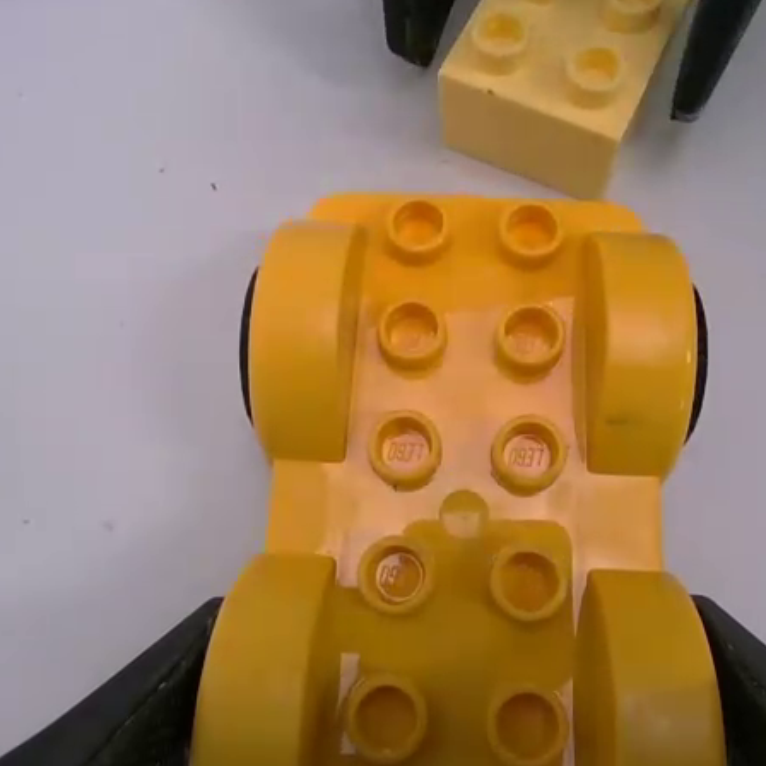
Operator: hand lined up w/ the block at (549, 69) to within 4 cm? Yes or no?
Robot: no
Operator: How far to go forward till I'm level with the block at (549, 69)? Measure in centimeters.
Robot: 5.0 cm
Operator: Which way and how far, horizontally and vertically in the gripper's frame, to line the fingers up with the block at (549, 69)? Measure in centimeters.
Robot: 1.7 cm to the right, 7.3 cm up
